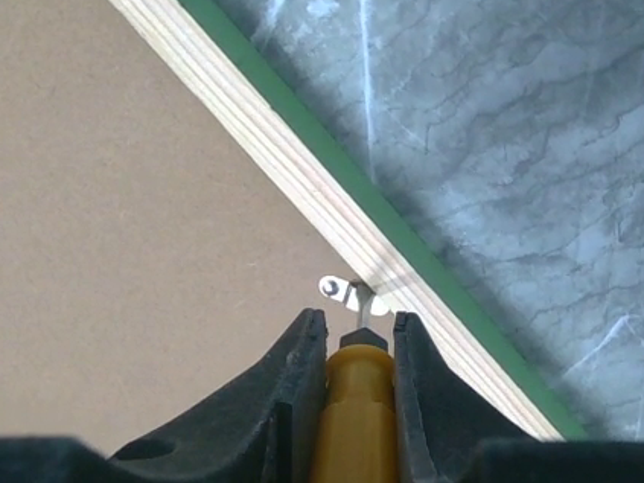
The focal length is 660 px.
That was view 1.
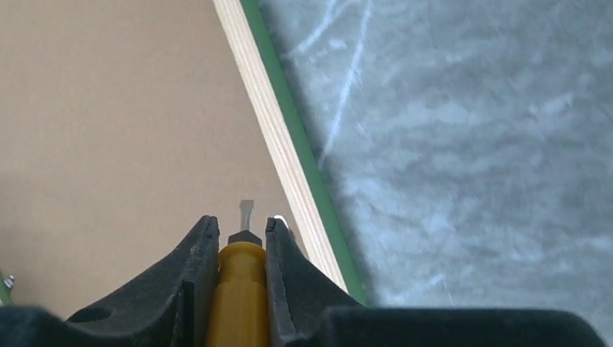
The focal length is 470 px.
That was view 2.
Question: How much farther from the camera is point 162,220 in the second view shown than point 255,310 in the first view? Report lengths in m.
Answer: 0.081 meters

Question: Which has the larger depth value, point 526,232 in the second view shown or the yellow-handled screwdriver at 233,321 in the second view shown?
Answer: point 526,232 in the second view shown

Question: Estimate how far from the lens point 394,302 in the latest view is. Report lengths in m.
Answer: roughly 0.269 meters

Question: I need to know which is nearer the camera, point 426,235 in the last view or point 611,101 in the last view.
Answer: point 611,101 in the last view

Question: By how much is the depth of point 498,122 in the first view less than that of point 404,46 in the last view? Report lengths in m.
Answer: 0.047 meters

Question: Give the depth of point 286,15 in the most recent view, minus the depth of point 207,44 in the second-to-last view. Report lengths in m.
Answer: 0.068 meters

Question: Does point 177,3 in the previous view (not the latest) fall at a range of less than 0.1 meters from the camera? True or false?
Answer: false

